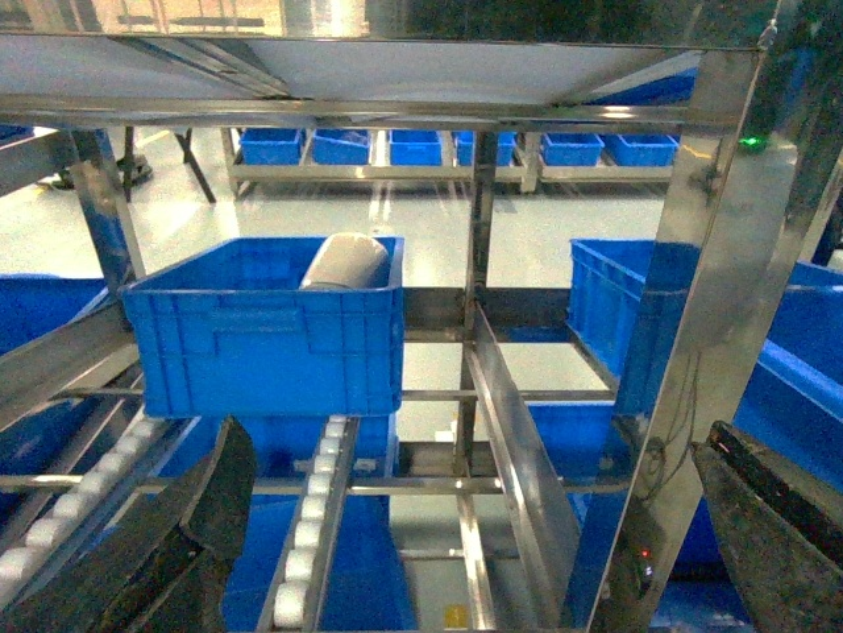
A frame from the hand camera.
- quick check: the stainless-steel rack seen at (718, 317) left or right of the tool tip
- right
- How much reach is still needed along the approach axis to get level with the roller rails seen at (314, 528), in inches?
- about 9.8 inches
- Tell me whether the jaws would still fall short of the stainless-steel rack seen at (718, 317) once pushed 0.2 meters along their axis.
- no
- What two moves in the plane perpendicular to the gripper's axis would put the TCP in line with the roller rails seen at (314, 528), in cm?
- 11.5 centimeters to the left, then 33.4 centimeters down
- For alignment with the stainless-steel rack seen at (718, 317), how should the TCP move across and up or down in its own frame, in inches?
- 4.1 inches to the right, then 1.2 inches down
